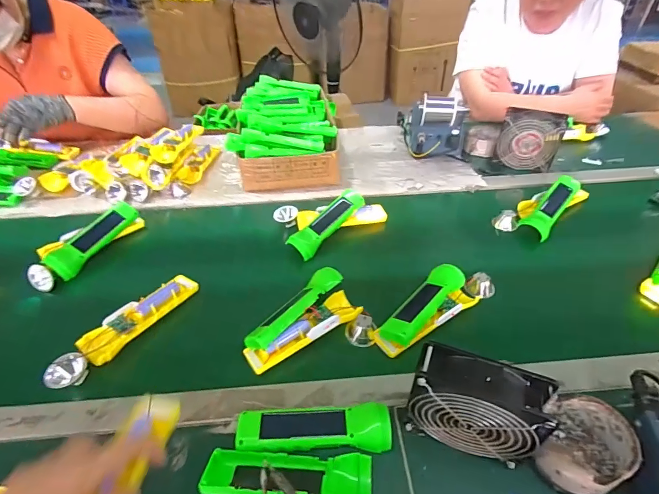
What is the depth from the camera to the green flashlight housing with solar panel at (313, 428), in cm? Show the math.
Edge pixels: (236, 427), (392, 428)
Actual size parallel to the image plane ≈ 16.7 cm
Size in pixels = sqrt((392 - 236)^2 + (428 - 427)^2) = 156 px
Focal length ≈ 370 px
Depth = focal length * actual size / size in pixels = 370 * 16.7 / 156 = 39.6 cm
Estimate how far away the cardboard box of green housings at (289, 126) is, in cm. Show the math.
Edge pixels: (271, 77), (271, 191)
Actual size parallel to the image plane ≈ 27.6 cm
Size in pixels = 191 - 77 = 114 px
Depth = focal length * actual size / size in pixels = 370 * 27.6 / 114 = 89.6 cm
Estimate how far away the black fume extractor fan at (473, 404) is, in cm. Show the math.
Edge pixels: (413, 384), (555, 430)
Actual size parallel to the image plane ≈ 14.6 cm
Size in pixels = sqrt((555 - 413)^2 + (430 - 384)^2) = 149 px
Depth = focal length * actual size / size in pixels = 370 * 14.6 / 149 = 36.3 cm
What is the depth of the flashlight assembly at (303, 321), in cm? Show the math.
Edge pixels: (242, 350), (344, 290)
Actual size parallel to the image plane ≈ 15.8 cm
Size in pixels = sqrt((344 - 242)^2 + (350 - 290)^2) = 118 px
Depth = focal length * actual size / size in pixels = 370 * 15.8 / 118 = 49.5 cm
